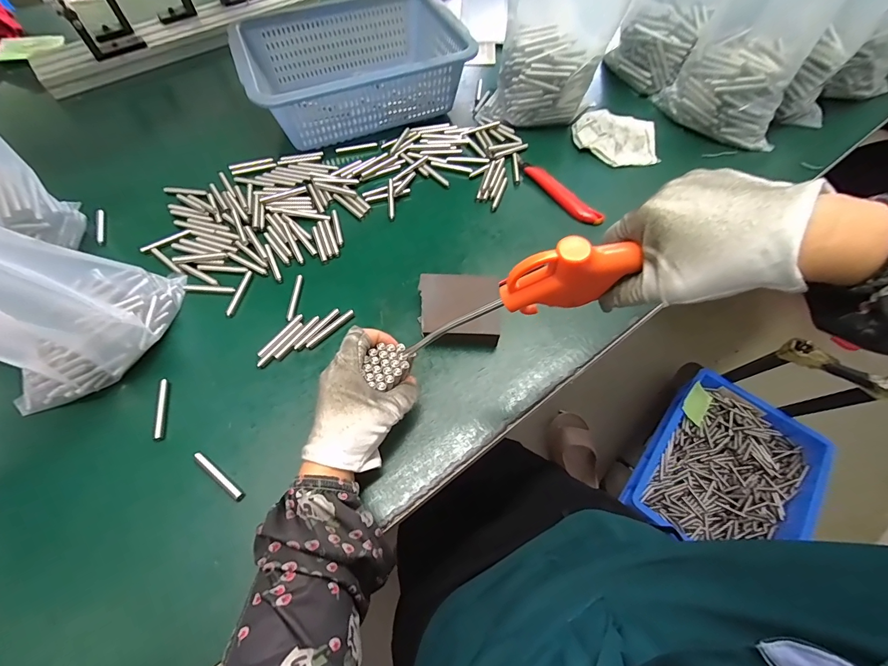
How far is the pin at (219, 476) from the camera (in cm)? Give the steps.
Edge pixels: (194, 453), (242, 499)
Physical size parallel to the image plane: about 5.6 cm
Size in pixels = sqrt((242 - 194)^2 + (499 - 453)^2) = 66 px
Focal length: about 380 px
Depth = focal length * physical size / size in pixels = 380 * 5.6 / 66 = 32.2 cm
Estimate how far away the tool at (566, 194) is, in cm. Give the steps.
Edge pixels: (523, 166), (599, 224)
Physical size parallel to the image plane: about 12.1 cm
Size in pixels = sqrt((599 - 523)^2 + (224 - 166)^2) = 96 px
Depth = focal length * physical size / size in pixels = 380 * 12.1 / 96 = 47.9 cm
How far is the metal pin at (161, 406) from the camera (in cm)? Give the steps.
Edge pixels: (165, 378), (158, 441)
Physical size parallel to the image plane: about 5.9 cm
Size in pixels = sqrt((165 - 158)^2 + (441 - 378)^2) = 63 px
Depth = focal length * physical size / size in pixels = 380 * 5.9 / 63 = 35.6 cm
